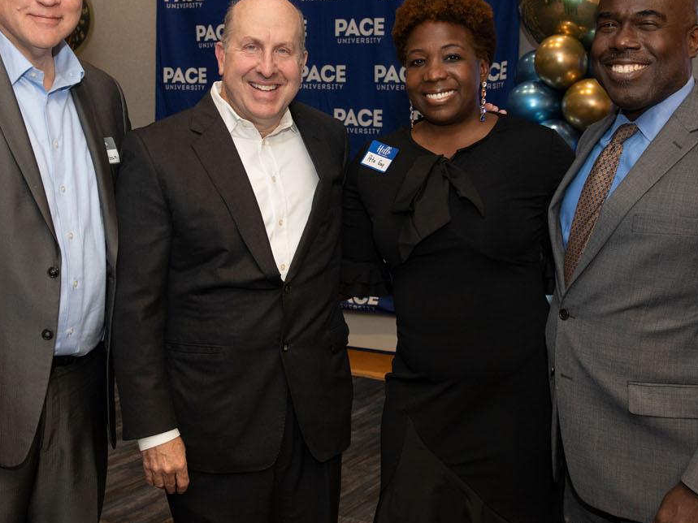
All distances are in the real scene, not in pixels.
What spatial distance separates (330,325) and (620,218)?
2.18 ft

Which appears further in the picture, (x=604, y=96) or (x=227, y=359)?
(x=604, y=96)

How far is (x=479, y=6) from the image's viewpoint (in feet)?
6.96

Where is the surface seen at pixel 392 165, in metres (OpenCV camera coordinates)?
(0.09, -0.21, 2.19)

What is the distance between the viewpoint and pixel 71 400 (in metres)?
2.05

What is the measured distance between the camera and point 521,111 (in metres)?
4.50

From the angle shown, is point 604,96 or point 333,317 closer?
point 333,317

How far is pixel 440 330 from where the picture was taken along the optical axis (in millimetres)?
2058

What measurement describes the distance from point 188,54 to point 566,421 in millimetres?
5051

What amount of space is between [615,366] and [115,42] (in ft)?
19.2

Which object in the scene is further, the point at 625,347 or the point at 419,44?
the point at 419,44

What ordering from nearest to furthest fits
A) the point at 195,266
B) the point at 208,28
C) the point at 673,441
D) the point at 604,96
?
the point at 673,441
the point at 195,266
the point at 604,96
the point at 208,28

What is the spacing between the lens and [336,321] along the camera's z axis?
6.97 feet

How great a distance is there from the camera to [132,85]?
22.5 ft

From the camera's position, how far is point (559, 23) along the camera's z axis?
14.7ft

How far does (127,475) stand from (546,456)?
7.97ft

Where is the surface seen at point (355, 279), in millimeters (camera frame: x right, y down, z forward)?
(13, 41, 2223)

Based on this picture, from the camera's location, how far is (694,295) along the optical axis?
165 cm

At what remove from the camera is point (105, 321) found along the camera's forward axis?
209cm

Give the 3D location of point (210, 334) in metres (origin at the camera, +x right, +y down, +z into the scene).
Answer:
(-0.28, 0.14, 1.97)

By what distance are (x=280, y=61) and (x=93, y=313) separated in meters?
0.65

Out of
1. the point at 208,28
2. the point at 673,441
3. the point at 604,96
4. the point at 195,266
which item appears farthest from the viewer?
the point at 208,28

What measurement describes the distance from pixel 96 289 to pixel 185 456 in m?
0.39
